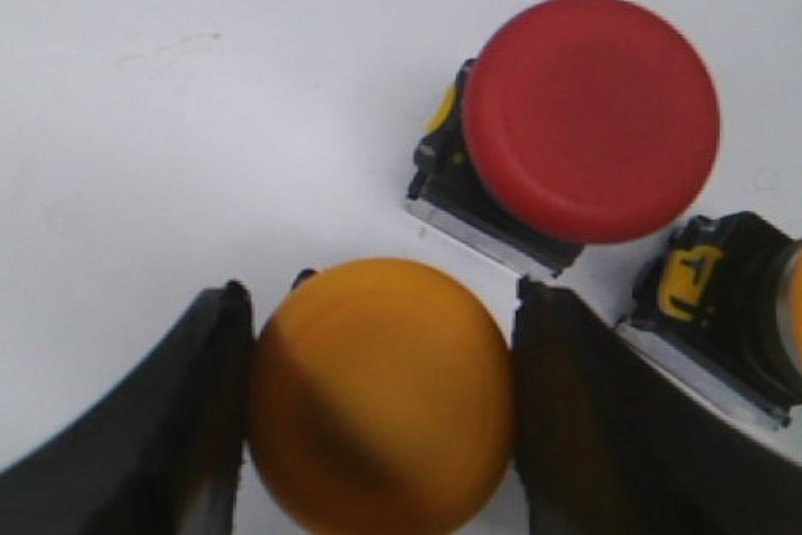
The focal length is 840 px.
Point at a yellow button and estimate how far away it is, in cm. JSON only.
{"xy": [383, 412], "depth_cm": 11.2}
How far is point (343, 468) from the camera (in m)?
0.111
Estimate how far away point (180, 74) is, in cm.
19.9
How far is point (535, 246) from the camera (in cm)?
16.8
